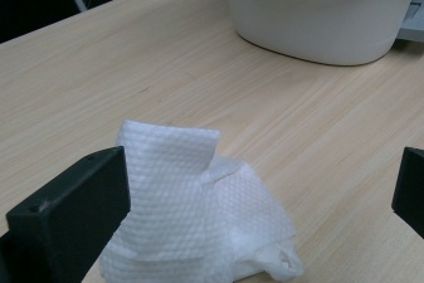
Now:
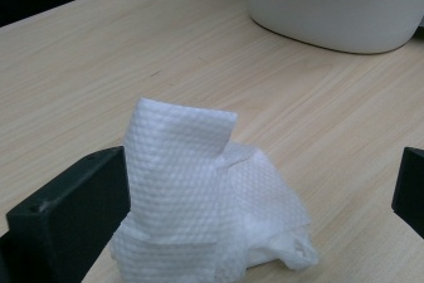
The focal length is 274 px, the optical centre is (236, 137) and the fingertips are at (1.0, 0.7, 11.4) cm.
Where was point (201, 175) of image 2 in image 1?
[187, 191]
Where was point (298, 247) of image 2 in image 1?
[284, 258]
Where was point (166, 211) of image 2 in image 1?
[153, 229]
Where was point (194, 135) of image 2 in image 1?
[178, 153]
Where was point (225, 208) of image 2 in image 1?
[212, 222]
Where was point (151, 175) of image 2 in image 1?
[137, 194]
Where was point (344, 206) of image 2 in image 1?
[328, 216]
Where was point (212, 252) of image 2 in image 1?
[199, 266]
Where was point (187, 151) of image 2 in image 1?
[171, 169]
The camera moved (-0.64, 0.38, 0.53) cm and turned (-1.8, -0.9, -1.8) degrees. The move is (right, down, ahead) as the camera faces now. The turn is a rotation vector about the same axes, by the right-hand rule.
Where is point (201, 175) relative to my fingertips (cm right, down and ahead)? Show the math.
Match in image 1: (187, 191)
Lens distortion: small
Corrected for the turn = (187, 191) rotated by (1.8, 0.9, 1.8) degrees = (190, 180)
Disparity in x = 190 − 201 = -11 px
Pixels from centre = 190 − 236 = -46 px
Depth = (focal length × move right − pixels from centre × move ahead) / disparity = (274 × (-0.64) − (-46) × 0.53) / (-11) = (-175.36 − (-24.38)) / (-11) = -150.98 / (-11) = 13.7 cm
Right of the camera = (x − centre x) × depth / focal length = (201 − 236) × 13.7 / 274 = -1.8 cm
Down from the camera = (y − centre y) × depth / focal length = (175 − 137) × 13.7 / 274 = 1.9 cm
Offset = (right, down, depth) − fingertips = (-1.8, 1.9, 13.7) − (1.0, 0.7, 11.4) = (-2.8, 1.2, 2.3) cm
Would the fingertips close on that exact spot? no
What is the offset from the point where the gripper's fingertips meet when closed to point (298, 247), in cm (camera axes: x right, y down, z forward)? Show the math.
Match in image 1: (284, 258)
Lens distortion: small
Corrected for the turn = (284, 258) rotated by (1.8, 0.9, 1.8) degrees = (284, 250)
Disparity in x = 284 − 298 = -14 px
Pixels from centre = 284 − 236 = 48 px
Depth = (focal length × move right − pixels from centre × move ahead) / disparity = (274 × (-0.64) − 48 × 0.53) / (-14) = (-175.36 − 25.44) / (-14) = -200.8 / (-14) = 14.3 cm
Right of the camera = (x − centre x) × depth / focal length = (298 − 236) × 14.3 / 274 = 3.2 cm
Down from the camera = (y − centre y) × depth / focal length = (247 − 137) × 14.3 / 274 = 5.7 cm
Offset = (right, down, depth) − fingertips = (3.2, 5.7, 14.3) − (1.0, 0.7, 11.4) = (2.2, 5.0, 2.9) cm
Would the fingertips close on that exact spot? no
